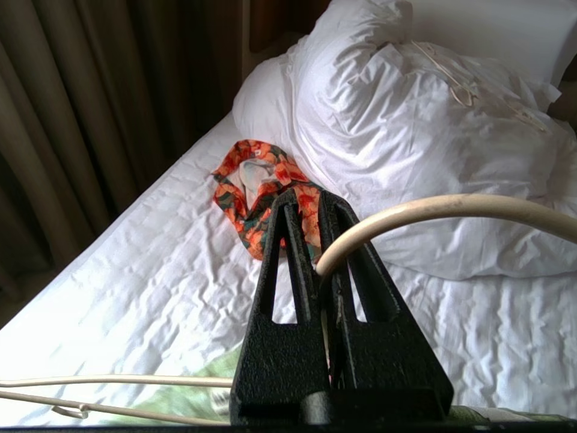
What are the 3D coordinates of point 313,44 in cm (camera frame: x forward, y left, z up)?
(103.1, -6.5, 46.0)

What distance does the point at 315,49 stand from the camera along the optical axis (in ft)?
3.28

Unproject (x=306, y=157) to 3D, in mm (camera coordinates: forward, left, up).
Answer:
(1015, -46, 154)

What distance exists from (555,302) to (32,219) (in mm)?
1866

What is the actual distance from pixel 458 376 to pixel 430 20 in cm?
100.3

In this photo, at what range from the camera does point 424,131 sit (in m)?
0.83

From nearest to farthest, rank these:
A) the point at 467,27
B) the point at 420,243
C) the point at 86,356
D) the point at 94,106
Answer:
the point at 86,356, the point at 420,243, the point at 467,27, the point at 94,106

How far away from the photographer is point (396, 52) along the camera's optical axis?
904 millimetres

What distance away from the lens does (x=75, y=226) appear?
1587 mm

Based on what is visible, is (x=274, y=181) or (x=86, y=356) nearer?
(x=86, y=356)

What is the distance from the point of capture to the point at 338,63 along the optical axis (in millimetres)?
895

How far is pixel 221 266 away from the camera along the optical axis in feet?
3.02

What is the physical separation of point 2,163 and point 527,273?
1.80 metres

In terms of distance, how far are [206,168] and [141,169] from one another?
830 millimetres

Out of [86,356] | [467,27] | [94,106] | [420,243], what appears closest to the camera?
[86,356]

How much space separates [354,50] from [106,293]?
0.79 metres

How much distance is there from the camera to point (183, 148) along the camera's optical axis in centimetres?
204.4

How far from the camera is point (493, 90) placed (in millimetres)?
997

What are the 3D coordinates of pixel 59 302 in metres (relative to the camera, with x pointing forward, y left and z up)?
(0.821, 0.497, -0.187)

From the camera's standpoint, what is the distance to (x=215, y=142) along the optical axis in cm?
126.5

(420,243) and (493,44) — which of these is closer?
(420,243)

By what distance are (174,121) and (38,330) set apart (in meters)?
1.36

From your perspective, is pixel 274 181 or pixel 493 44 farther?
pixel 493 44
